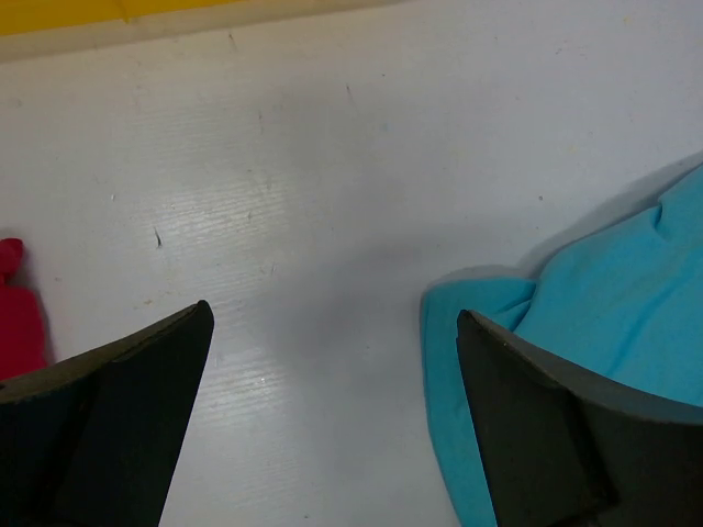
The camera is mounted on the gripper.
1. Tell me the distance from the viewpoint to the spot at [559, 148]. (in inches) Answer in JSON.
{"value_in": 12.7}
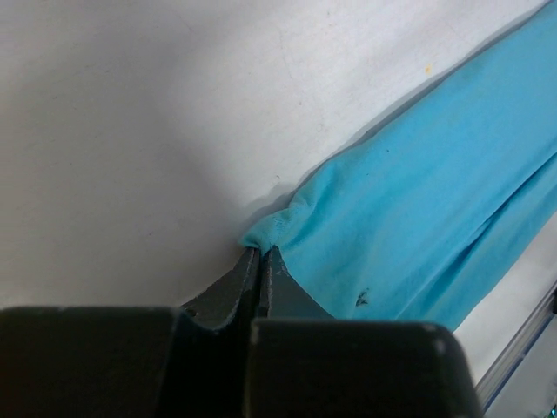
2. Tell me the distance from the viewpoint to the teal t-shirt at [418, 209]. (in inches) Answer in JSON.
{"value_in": 8.2}
